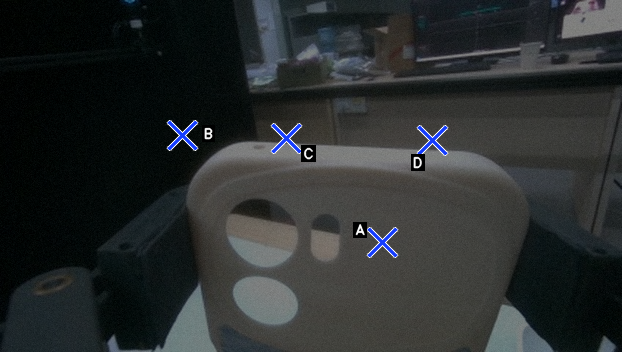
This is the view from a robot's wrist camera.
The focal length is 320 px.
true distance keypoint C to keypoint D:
0.86 meters
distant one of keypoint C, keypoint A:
keypoint C
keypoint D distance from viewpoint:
1.57 meters
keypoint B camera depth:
1.46 meters
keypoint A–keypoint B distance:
1.53 meters
